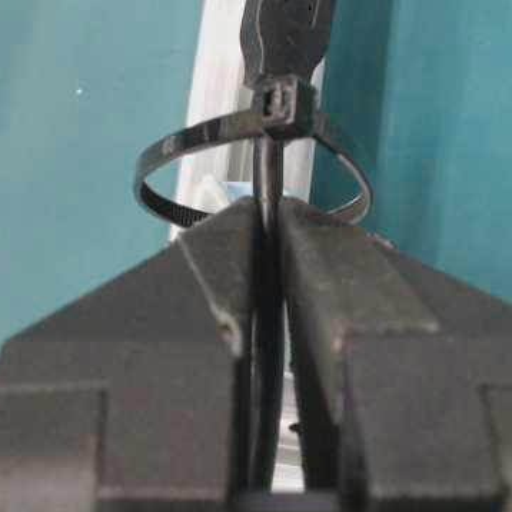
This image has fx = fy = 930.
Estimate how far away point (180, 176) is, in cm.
20.2
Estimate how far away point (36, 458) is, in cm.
7.8
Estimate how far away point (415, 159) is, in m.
0.243
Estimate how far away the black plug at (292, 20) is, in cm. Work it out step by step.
Physical span ≈ 1.4 cm
Endpoints: (244, 13), (330, 27)
Apparent span = √((330 − 244)² + (27 − 13)²) = 87 px
Depth = focal length × physical span / apparent span = 930 × 1.4 / 87 = 15.0 cm
